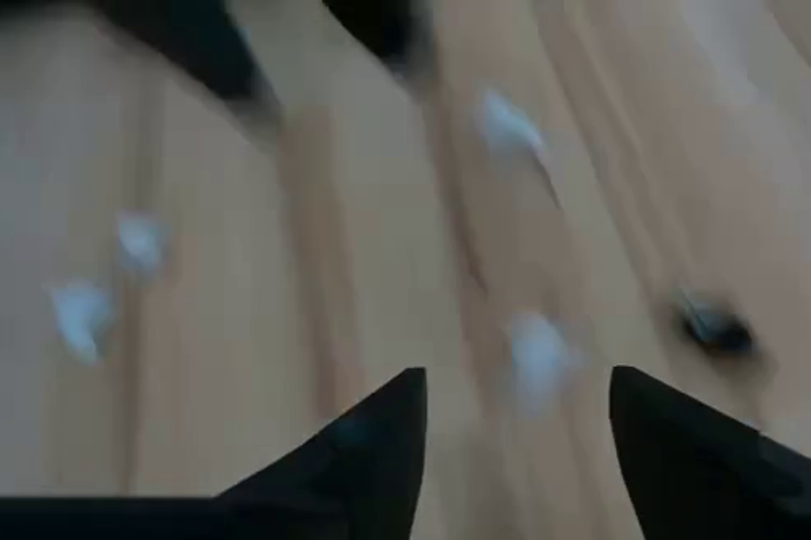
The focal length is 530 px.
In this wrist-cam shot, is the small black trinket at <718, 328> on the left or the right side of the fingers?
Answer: right
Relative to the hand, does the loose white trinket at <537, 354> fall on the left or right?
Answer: right
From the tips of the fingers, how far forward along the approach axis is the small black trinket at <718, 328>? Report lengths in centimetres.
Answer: 8.9 cm
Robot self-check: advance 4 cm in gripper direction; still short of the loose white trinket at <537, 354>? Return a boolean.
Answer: true
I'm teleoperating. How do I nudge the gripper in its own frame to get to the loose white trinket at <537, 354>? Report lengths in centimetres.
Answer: right: 1.7 cm / down: 3.7 cm / forward: 8.8 cm
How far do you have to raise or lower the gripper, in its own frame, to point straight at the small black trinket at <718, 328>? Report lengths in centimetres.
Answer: down: 2.7 cm
